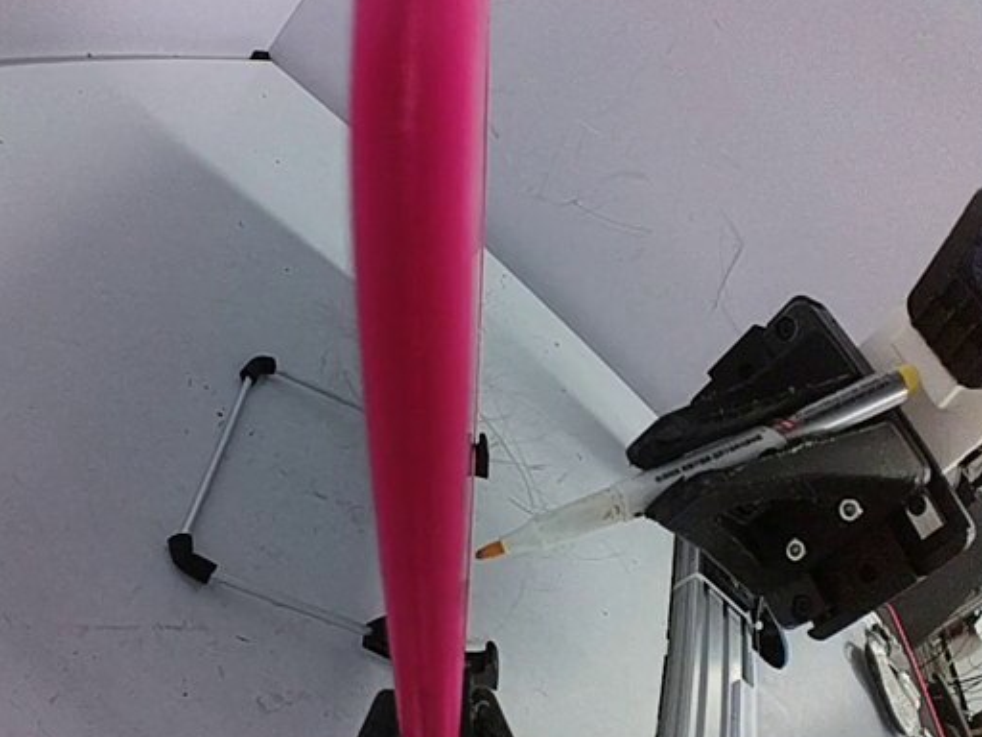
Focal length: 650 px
If the pink bar seen at (420, 20) were pushed sideways until it fit snugly against the marker seen at (875, 394), which way would it travel in the photo, right or left? right
From the camera's view, which way, left or right, would the gripper need to slide to meet the marker seen at (875, 394)? right
With a depth crop keeping only points closer than some threshold, which of the pink bar seen at (420, 20) or the marker seen at (875, 394) could be kept while the other is removed? the pink bar
In a re-render with exponential distance fog, which would show weaker contrast, the marker seen at (875, 394) or the pink bar seen at (420, 20)? the marker
